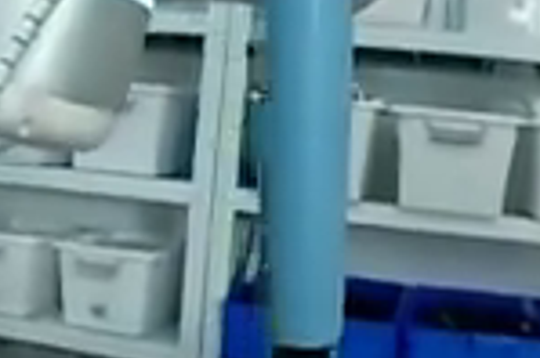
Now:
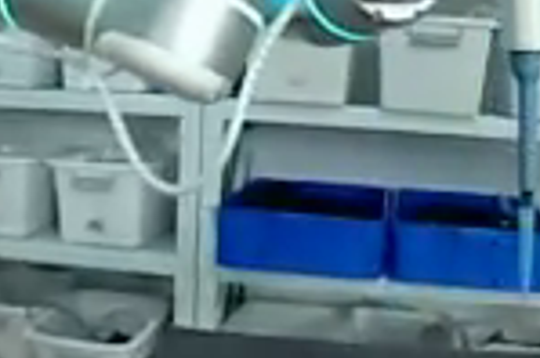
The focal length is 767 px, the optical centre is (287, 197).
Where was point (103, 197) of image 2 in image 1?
[107, 282]
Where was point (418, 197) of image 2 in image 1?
[434, 295]
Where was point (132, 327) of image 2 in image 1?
out of view
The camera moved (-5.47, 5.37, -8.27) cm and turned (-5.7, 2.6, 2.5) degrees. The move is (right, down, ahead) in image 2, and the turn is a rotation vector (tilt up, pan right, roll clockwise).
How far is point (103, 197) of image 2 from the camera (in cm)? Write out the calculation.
Same point in image 1: (107, 282)
Lens distortion: small
Corrected for the turn = (107, 282) rotated by (5.7, -2.6, -2.5) degrees = (73, 214)
Shift in x = 73 - 103 = -30 px
Pixels from centre = 73 - 287 = -214 px
Depth = (focal length * move right - pixels from centre * move ahead) / shift = (767 * (-5.47) - (-214) * (-8.27)) / (-30) = (-4195.49 - 1769.78) / (-30) = -5965.27 / (-30) = 198.8 cm
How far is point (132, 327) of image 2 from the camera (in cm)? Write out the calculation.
Same point in image 1: out of view, so can't triangulate
Estimated depth ~ 213.7 cm
